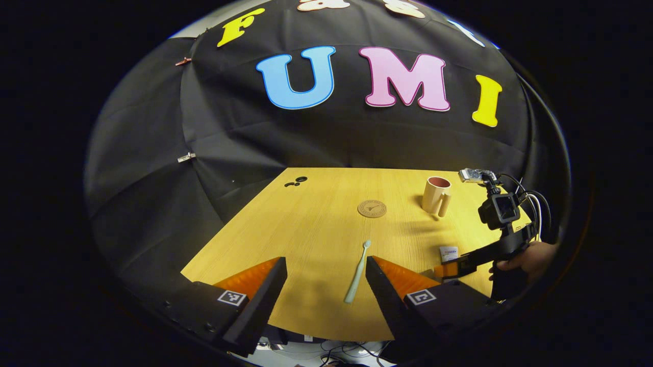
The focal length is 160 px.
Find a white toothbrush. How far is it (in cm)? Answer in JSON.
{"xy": [368, 242], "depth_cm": 34.7}
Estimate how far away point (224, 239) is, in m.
0.39
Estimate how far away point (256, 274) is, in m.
0.10
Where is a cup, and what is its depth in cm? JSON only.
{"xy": [436, 198], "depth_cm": 39.4}
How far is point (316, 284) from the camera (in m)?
0.27
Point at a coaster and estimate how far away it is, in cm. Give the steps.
Position in the image: (373, 209)
Edges: (357, 208), (386, 208)
Size in the image = 386 - 357 = 29 px
Actual size ≈ 8.9 cm
Depth = focal length · actual size / size in the image = 160 · 8.9 / 29 = 49.1 cm
